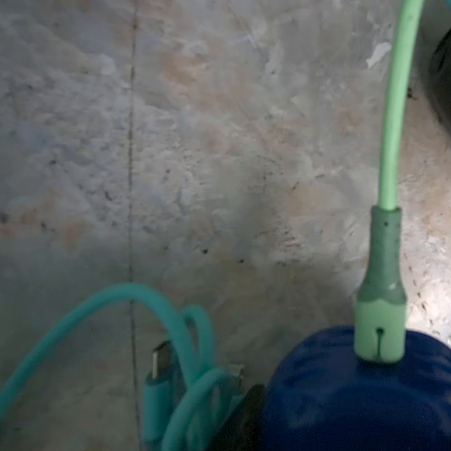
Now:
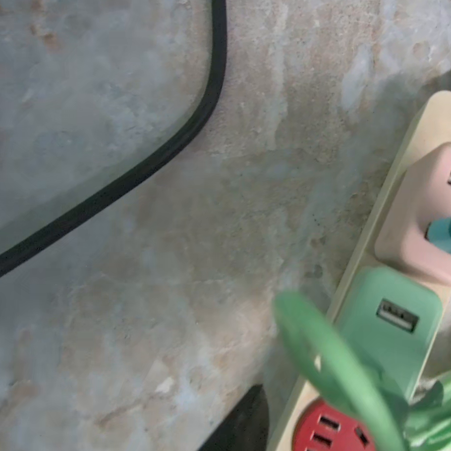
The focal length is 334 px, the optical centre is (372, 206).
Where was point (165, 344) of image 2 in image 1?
out of view
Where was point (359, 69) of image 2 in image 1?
out of view
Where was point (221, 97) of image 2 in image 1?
out of view
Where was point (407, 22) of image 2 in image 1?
out of view
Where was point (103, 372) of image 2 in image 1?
out of view
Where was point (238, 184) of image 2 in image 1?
out of view
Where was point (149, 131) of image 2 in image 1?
out of view
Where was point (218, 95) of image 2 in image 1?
out of view
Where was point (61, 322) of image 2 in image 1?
out of view
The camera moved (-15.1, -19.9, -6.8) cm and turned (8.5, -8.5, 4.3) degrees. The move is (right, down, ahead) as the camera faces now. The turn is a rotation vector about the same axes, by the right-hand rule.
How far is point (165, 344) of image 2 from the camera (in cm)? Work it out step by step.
Match in image 1: out of view, so can't triangulate
Depth ≈ 15.7 cm
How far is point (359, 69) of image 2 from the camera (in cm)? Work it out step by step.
Match in image 1: out of view, so can't triangulate
Depth ≈ 18.9 cm
